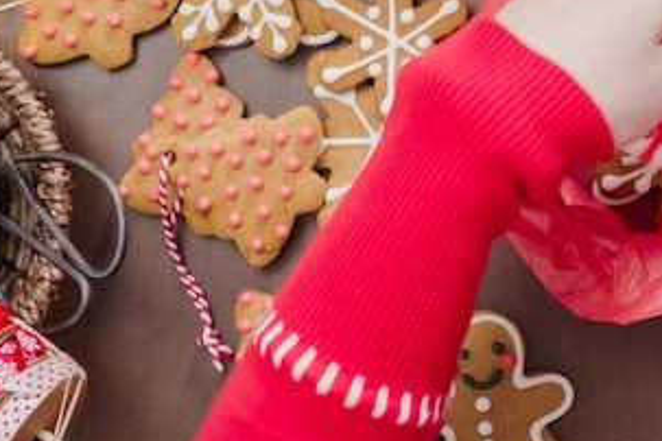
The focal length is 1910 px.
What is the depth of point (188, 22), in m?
0.991
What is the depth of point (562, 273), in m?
0.935
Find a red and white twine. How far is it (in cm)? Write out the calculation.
Pixel: (182, 267)
Edge pixels: (160, 158), (219, 370)
Span in the image = sqrt((219 - 160)**2 + (370 - 158)**2) = 220 px
True span ~ 11.2 cm
Depth = focal length * true span / span in the image = 1910 * 11.2 / 220 = 97.2 cm
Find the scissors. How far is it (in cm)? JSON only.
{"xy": [33, 204], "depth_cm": 94.1}
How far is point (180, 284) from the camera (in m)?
0.990
